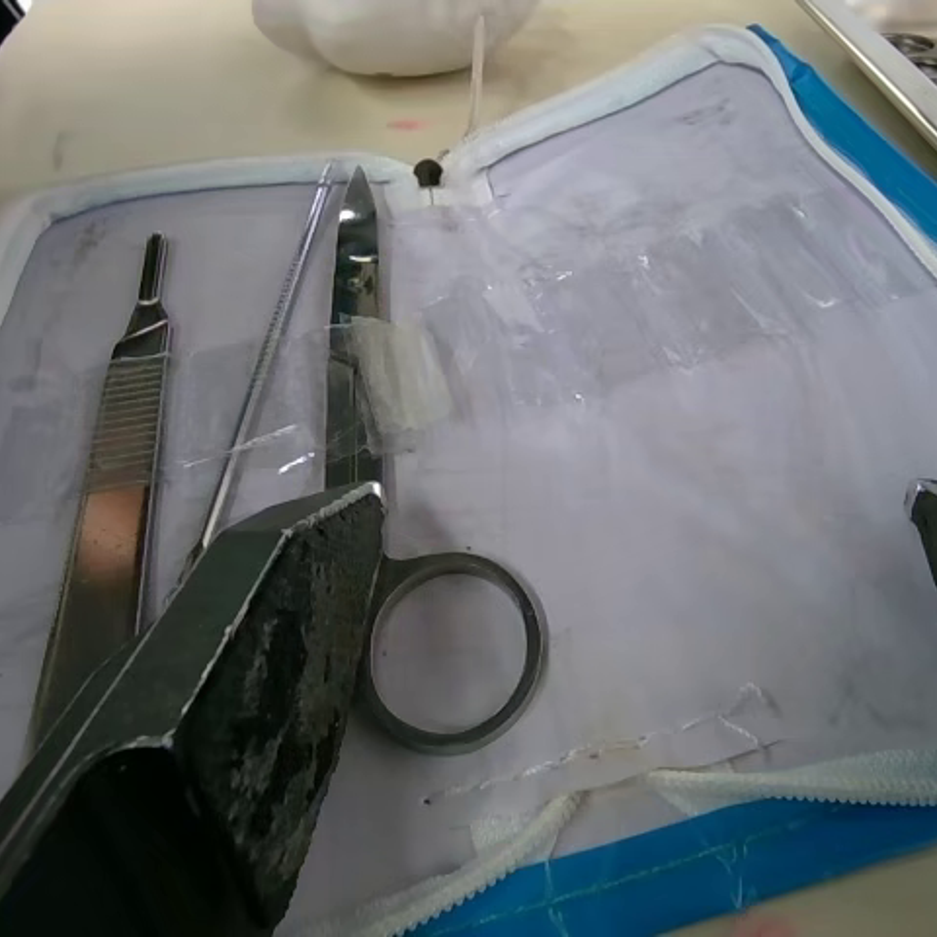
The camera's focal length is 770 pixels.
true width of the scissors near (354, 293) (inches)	1
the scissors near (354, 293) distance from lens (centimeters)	13
